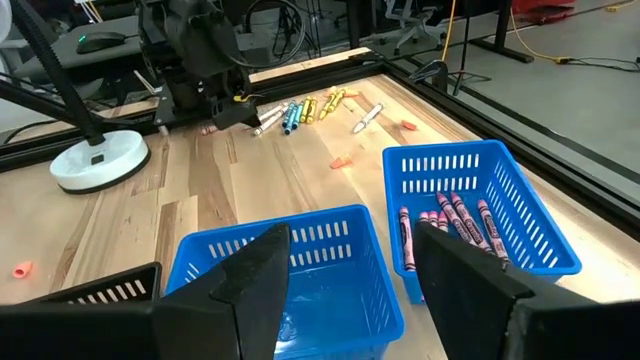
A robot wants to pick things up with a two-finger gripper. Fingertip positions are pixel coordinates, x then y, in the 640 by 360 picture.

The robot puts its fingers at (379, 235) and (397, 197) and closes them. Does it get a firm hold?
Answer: No

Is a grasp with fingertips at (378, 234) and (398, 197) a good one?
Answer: No

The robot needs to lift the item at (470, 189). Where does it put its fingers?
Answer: [[362, 209], [417, 221]]

